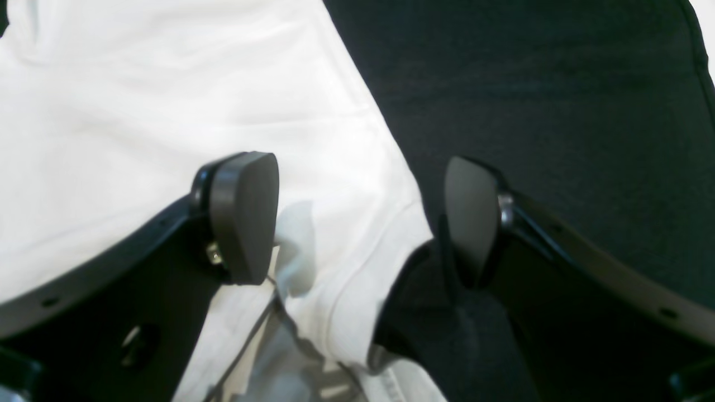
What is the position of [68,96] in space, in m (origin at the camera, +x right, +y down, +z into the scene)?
(-0.180, -0.065, 0.188)

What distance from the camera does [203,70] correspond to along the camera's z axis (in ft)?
0.616

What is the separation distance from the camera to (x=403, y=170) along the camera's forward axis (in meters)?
0.174

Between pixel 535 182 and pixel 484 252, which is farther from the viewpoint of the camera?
pixel 535 182

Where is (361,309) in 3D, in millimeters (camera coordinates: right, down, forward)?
(1, 57, 160)

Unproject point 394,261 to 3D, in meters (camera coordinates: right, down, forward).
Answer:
(0.019, 0.032, 0.164)

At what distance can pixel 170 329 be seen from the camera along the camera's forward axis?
67 millimetres

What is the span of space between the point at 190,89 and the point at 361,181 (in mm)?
120

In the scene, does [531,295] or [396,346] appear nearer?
[531,295]

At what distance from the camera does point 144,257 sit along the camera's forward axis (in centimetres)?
6.0

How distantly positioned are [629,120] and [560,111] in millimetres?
40

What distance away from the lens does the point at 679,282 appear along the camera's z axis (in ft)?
0.521

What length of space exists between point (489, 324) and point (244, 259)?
0.134 meters

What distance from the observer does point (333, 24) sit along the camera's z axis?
0.628 feet

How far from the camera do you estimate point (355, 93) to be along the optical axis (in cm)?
18.3

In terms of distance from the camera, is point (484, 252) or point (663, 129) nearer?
point (484, 252)

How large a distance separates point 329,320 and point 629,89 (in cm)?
21.9

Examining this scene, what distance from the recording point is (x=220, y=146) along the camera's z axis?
7.07 inches

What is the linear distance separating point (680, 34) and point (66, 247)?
1.272ft

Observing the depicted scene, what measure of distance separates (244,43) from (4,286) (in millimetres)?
196

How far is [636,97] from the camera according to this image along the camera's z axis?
17.9cm
